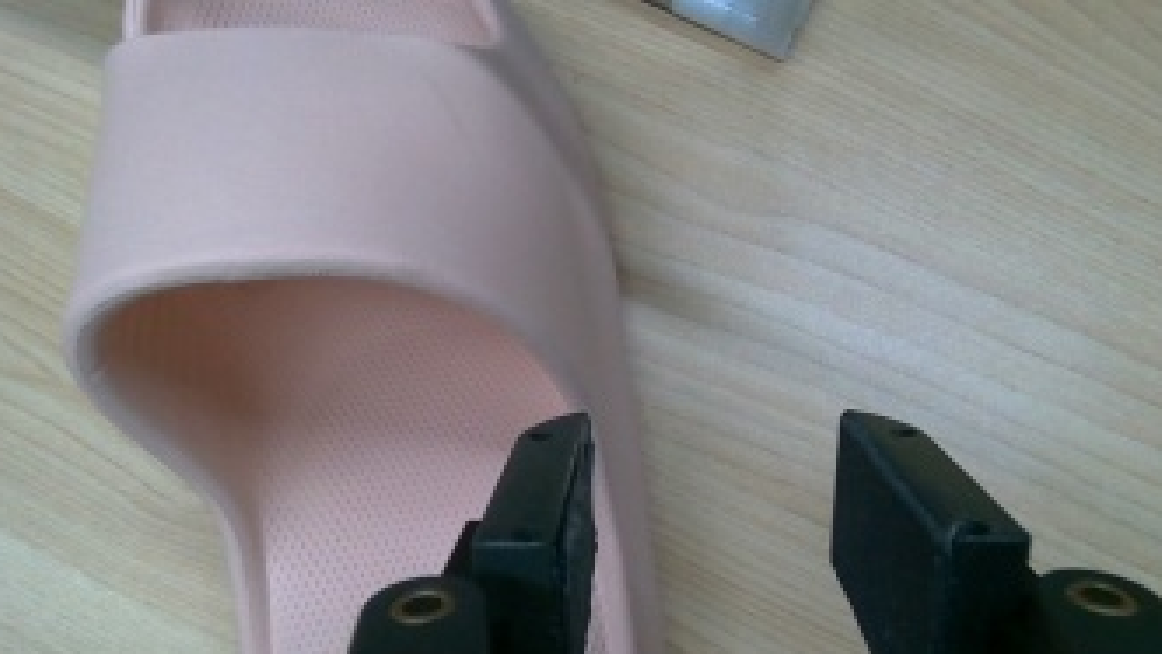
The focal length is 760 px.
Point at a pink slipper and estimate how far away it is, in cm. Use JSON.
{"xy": [341, 313], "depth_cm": 18.2}
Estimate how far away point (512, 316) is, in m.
0.131
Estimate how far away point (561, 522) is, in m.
0.078
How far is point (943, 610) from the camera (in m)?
0.074
